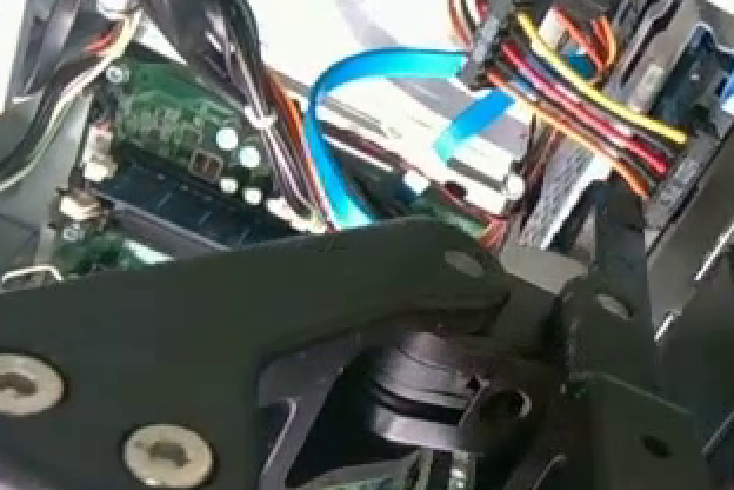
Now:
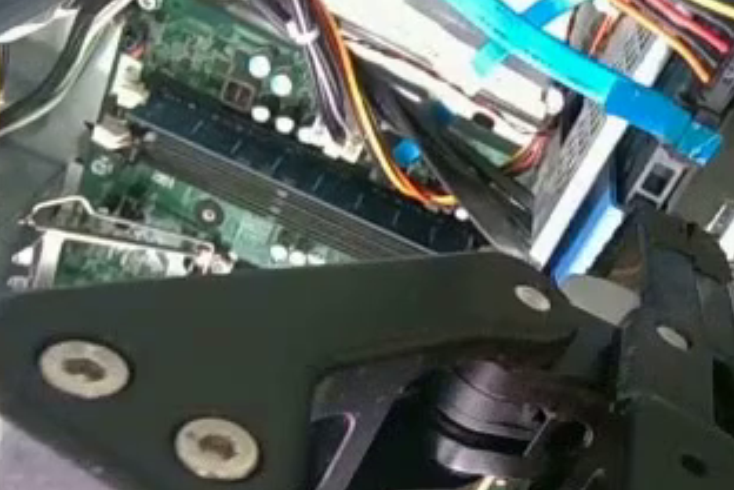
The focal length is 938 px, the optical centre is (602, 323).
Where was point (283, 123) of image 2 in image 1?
[252, 195]
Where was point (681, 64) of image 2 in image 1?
[623, 177]
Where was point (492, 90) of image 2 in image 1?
[463, 161]
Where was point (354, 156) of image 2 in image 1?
[320, 230]
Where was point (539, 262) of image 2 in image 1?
hidden
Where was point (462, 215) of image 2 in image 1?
hidden
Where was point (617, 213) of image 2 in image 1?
hidden
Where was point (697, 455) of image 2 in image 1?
on the gripper
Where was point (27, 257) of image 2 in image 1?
out of view
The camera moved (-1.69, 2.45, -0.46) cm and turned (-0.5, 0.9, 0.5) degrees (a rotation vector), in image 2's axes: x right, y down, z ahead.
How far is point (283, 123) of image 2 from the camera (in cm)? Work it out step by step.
Same point in image 1: (252, 195)
Lens distortion: small
Corrected for the turn = (252, 195) rotated by (0.5, -0.9, -0.5) degrees = (234, 189)
Disparity in y = 189 − 123 = 66 px
Pixels from centre = 189 − 323 = -134 px
Depth = (focal length × move down − pixels from centre × move ahead) ÷ disparity = (938 × 2.45 − (-134) × (-0.46)) ÷ 66 = (2298.1 − 61.64) ÷ 66 = 2236.46 ÷ 66 = 33.9 cm
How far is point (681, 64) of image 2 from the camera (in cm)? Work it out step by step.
Same point in image 1: (623, 177)
Lens distortion: small
Corrected for the turn = (623, 177) rotated by (0.5, -0.9, -0.5) degrees = (607, 169)
Disparity in y = 169 − 64 = 105 px
Pixels from centre = 169 − 323 = -154 px
Depth = (focal length × move down − pixels from centre × move ahead) ÷ disparity = (938 × 2.45 − (-154) × (-0.46)) ÷ 105 = (2298.1 − 70.84) ÷ 105 = 2227.26 ÷ 105 = 21.2 cm
